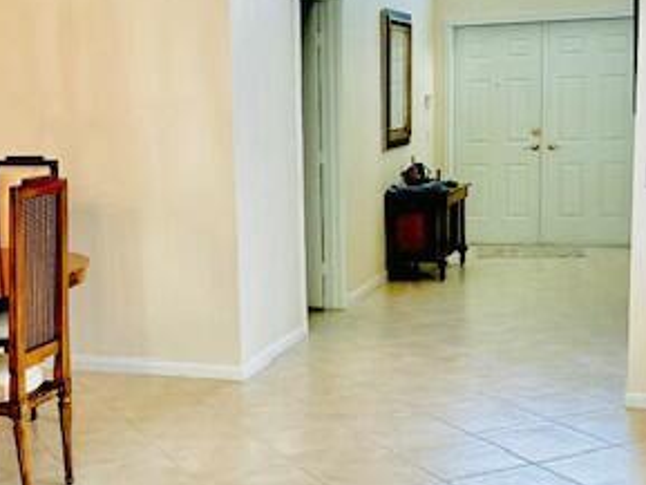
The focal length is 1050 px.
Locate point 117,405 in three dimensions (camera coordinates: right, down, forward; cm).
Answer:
(-93, 74, 473)

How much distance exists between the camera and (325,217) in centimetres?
679

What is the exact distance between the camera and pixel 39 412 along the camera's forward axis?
4.56m

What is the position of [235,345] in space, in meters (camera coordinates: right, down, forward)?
(-0.43, 0.50, 5.13)

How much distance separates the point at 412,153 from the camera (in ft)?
28.8

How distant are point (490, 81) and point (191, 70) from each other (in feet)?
16.7

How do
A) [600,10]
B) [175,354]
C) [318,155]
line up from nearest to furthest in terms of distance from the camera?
1. [175,354]
2. [318,155]
3. [600,10]

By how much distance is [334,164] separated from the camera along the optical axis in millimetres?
6731

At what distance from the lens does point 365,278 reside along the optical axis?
740 cm

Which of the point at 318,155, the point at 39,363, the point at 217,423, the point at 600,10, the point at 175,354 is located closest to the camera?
the point at 39,363

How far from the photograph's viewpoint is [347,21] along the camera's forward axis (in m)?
6.85

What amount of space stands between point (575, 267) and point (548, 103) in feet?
6.08

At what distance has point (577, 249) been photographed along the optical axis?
927 cm

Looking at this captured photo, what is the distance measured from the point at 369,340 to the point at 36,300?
2.74 metres

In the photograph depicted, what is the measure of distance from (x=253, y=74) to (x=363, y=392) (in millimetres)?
1661

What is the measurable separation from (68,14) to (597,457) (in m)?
3.20

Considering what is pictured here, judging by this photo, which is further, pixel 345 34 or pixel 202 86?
pixel 345 34

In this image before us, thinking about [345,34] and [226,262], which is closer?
[226,262]

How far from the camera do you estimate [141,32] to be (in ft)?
16.6

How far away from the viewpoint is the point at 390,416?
450 centimetres

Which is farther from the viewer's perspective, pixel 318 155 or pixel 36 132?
pixel 318 155

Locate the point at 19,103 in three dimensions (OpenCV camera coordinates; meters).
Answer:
(-1.54, -0.70, 5.27)

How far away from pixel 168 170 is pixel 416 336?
1.80 metres
